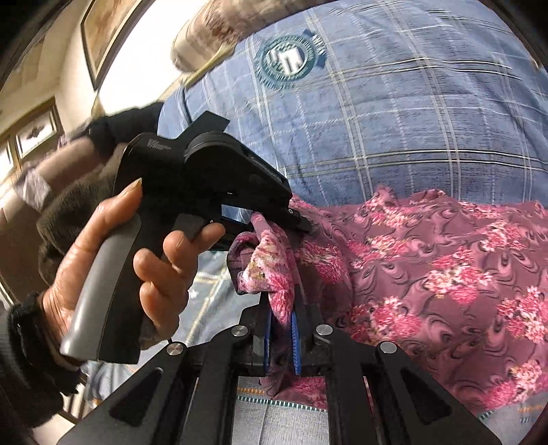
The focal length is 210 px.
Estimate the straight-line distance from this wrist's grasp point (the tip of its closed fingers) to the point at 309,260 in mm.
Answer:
42

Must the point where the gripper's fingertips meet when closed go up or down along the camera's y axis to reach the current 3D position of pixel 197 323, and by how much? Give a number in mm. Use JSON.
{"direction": "down", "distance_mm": 88}

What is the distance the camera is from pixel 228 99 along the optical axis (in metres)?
0.37

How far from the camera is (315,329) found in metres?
0.08

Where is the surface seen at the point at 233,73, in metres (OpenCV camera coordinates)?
(-0.096, -0.346, 0.349)

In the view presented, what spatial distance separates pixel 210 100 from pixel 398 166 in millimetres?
414

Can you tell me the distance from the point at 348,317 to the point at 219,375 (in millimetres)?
126

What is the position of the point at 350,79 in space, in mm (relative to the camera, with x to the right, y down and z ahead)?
(116, -245, 254)

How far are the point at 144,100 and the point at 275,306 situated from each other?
1009mm

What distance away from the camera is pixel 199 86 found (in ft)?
1.31

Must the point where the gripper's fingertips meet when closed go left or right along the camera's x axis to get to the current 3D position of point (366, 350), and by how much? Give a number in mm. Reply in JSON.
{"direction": "right", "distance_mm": 34}

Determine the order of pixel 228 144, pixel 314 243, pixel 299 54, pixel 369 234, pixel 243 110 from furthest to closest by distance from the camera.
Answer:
pixel 243 110 > pixel 299 54 > pixel 369 234 > pixel 314 243 > pixel 228 144

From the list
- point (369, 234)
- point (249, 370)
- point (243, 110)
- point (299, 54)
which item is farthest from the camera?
point (243, 110)

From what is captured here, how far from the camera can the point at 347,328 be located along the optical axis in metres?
0.15

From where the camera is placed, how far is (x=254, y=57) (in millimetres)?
316

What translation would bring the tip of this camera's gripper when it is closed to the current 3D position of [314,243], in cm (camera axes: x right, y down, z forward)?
(3.1, -2.8, 5.0)

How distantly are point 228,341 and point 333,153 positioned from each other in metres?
0.31

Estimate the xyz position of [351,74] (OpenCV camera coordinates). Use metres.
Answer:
(0.117, -0.255, 0.249)

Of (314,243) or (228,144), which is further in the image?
(314,243)

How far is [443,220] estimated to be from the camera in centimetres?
19.2

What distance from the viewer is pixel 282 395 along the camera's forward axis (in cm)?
11.4

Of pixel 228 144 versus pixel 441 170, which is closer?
pixel 228 144

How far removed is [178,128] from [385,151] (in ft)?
1.59

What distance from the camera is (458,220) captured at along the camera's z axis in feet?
0.59

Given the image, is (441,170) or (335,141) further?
(335,141)

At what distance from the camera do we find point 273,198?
0.14 meters

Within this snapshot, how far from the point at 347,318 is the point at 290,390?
7.2 centimetres
